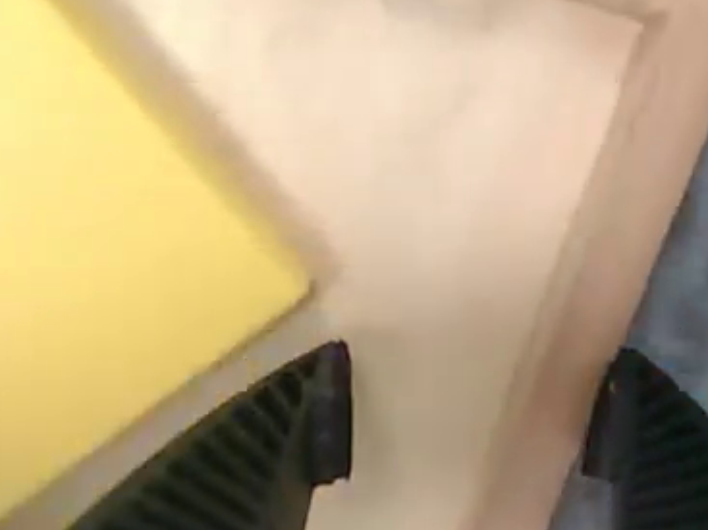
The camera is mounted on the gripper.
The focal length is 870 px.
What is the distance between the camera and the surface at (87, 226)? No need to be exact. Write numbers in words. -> thirteen centimetres
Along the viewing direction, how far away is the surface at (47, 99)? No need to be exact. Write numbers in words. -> twelve centimetres
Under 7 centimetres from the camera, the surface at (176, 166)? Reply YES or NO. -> NO
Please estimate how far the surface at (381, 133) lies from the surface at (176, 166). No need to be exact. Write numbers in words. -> three centimetres
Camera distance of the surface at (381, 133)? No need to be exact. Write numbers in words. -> twelve centimetres
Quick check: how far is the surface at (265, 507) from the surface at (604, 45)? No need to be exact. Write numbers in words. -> eight centimetres
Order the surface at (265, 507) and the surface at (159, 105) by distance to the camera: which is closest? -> the surface at (265, 507)
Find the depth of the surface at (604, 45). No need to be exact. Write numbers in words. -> twelve centimetres
